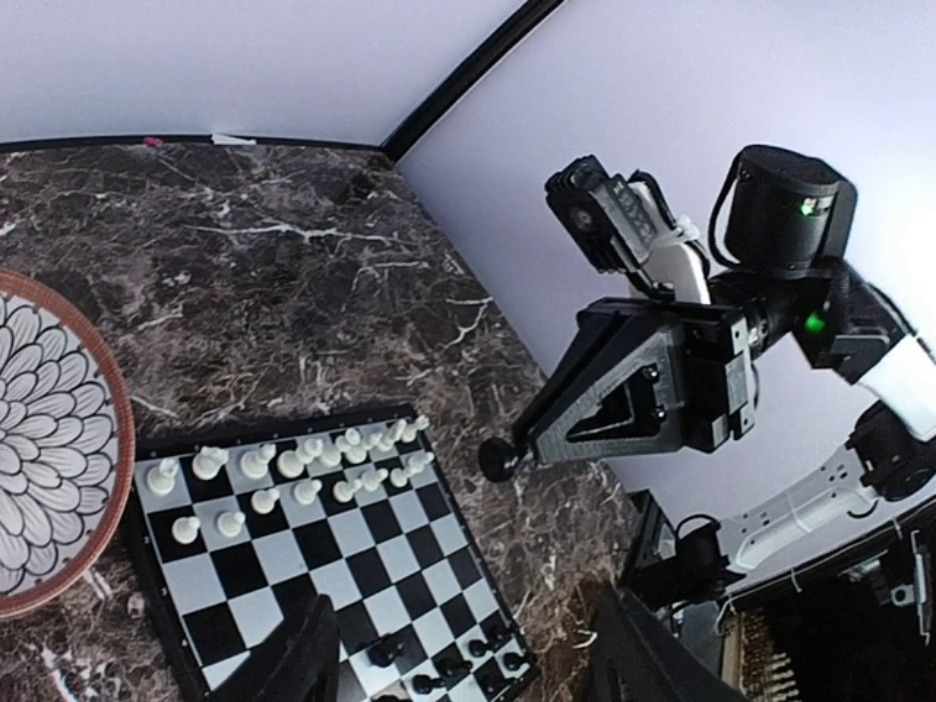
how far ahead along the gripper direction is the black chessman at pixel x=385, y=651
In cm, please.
12.6 cm
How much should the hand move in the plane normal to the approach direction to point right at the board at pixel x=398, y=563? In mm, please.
Left by 47 mm, down by 206 mm
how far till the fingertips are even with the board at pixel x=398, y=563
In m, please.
0.200 m
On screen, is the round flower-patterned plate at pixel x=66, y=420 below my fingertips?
Nope
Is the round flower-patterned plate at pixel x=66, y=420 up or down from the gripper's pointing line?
Down
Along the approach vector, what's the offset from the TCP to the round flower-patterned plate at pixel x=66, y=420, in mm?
139 mm
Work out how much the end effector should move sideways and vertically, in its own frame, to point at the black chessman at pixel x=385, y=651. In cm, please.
Left by 5.0 cm, down by 21.7 cm
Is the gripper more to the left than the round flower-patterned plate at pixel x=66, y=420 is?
Nope
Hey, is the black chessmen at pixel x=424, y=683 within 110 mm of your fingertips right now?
Nope
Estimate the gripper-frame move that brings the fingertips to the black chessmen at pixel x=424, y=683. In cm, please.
Left by 2.5 cm, down by 25.1 cm, forward by 12.0 cm
